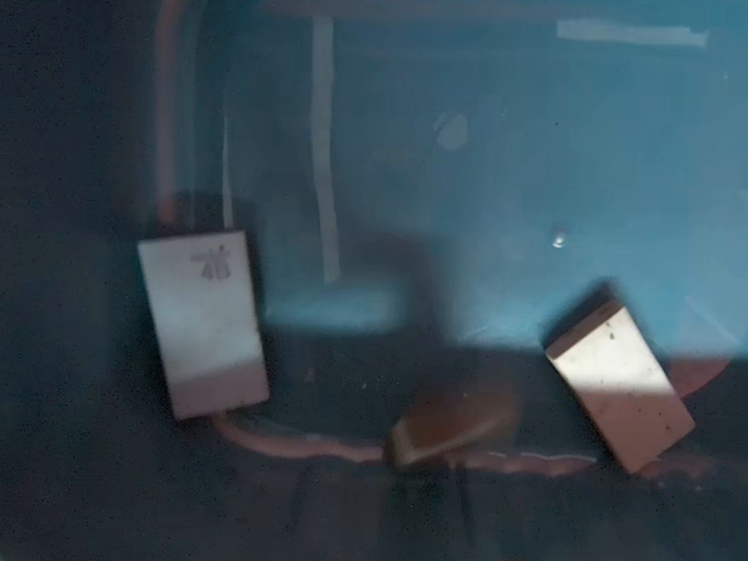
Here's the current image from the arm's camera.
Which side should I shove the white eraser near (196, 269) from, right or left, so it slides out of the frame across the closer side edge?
right
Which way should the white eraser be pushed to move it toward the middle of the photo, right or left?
right
